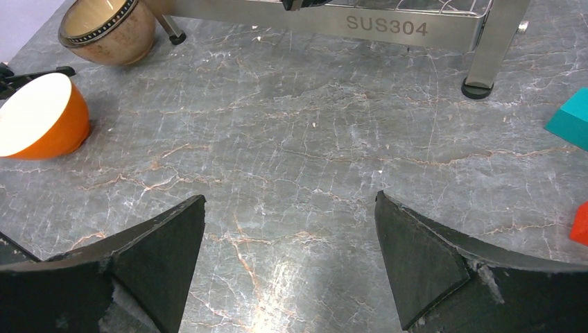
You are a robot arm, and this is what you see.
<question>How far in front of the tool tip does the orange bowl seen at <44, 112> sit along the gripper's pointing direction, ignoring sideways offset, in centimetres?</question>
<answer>I'd say 20.4 centimetres.</answer>
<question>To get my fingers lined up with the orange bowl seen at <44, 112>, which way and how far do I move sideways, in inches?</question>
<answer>Around 12.1 inches to the left.</answer>
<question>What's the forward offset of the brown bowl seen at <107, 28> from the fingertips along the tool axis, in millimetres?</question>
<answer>276 millimetres more.</answer>
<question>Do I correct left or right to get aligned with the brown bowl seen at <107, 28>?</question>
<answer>That's left.</answer>
